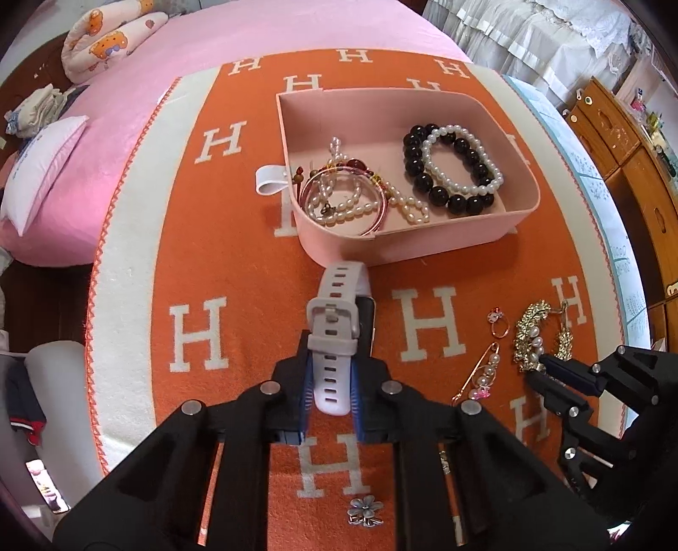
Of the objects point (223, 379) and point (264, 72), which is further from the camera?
point (264, 72)

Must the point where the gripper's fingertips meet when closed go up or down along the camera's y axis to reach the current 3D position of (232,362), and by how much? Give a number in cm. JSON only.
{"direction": "down", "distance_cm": 2.5}

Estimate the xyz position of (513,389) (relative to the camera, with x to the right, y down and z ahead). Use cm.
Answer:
(13.2, 8.9, 14.3)

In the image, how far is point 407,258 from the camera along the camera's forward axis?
17.2 cm

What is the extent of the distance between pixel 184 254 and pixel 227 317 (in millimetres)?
62

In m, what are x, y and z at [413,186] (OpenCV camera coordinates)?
(0.064, -0.065, 0.194)

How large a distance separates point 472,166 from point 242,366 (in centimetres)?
24.4

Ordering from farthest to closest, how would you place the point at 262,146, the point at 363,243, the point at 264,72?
the point at 264,72 > the point at 262,146 > the point at 363,243

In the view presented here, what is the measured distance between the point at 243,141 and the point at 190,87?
0.608ft

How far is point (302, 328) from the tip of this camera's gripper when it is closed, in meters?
0.034

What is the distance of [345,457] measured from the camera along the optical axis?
0.429 feet

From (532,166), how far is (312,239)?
270 mm

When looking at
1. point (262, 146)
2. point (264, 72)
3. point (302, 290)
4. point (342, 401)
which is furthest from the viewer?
point (264, 72)

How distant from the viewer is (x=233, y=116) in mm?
230

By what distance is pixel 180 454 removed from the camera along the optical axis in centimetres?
4.7

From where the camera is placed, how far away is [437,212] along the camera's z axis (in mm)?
186

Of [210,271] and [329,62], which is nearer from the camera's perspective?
[210,271]

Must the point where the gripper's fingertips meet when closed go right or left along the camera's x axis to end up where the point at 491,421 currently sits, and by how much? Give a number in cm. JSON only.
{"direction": "right", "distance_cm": 4.8}

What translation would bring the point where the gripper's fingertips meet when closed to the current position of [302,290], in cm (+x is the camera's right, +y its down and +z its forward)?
(-1.9, -2.1, 3.7)

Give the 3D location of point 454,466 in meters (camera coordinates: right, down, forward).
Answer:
(0.037, 0.061, 0.056)

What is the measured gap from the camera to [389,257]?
162 millimetres

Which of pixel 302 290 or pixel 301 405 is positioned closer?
pixel 301 405

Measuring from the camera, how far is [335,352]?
10.2 centimetres

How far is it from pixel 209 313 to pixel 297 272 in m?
0.067

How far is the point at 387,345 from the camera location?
15.6cm

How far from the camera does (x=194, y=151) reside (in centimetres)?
21.2

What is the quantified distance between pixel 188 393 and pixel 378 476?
0.444 ft
